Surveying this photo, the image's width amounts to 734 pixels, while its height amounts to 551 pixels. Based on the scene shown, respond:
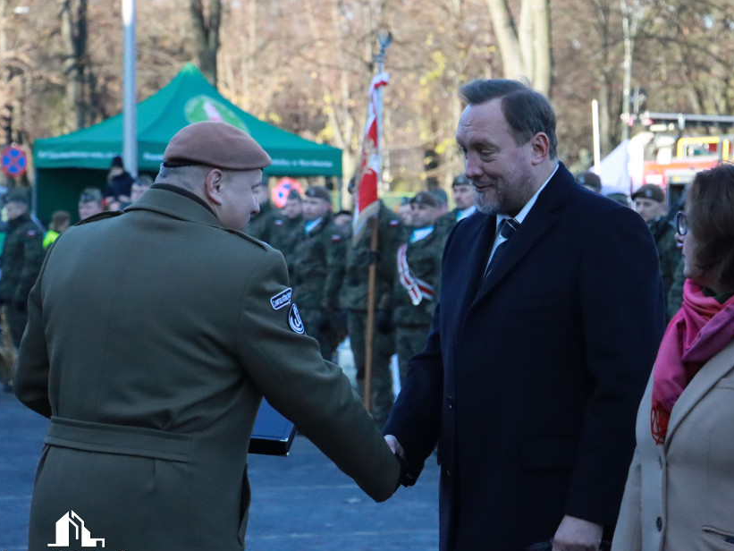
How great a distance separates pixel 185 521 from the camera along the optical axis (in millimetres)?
2909

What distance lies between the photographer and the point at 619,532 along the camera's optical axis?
2.99 m

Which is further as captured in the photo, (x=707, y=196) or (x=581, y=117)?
(x=581, y=117)

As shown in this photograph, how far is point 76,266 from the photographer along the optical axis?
3.00m

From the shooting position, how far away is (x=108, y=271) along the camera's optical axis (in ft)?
9.68

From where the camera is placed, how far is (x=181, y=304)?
2886 millimetres

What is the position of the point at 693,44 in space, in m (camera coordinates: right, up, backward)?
(7.87, 5.57, -29.31)

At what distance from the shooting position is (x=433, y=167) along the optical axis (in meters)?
54.3

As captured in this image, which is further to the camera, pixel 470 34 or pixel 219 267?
pixel 470 34

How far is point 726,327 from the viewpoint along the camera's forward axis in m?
2.74

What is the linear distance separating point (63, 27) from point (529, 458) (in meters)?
27.9

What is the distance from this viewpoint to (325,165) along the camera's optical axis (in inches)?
769

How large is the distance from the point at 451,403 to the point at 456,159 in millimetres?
42229

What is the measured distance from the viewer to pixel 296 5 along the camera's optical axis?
48.0 meters

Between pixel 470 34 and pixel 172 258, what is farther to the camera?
pixel 470 34

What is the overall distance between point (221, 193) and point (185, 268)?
279mm

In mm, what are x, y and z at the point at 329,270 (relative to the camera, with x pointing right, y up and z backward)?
(-400, 52, -12993)

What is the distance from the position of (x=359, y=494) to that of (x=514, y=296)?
5.29m

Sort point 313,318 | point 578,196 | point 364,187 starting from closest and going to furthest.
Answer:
point 578,196 < point 364,187 < point 313,318

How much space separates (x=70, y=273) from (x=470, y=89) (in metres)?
1.26

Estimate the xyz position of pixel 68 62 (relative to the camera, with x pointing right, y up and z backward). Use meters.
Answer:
(-7.49, 5.35, -30.75)

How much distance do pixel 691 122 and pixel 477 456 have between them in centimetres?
2126

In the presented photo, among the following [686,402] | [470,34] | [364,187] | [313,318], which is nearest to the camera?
[686,402]
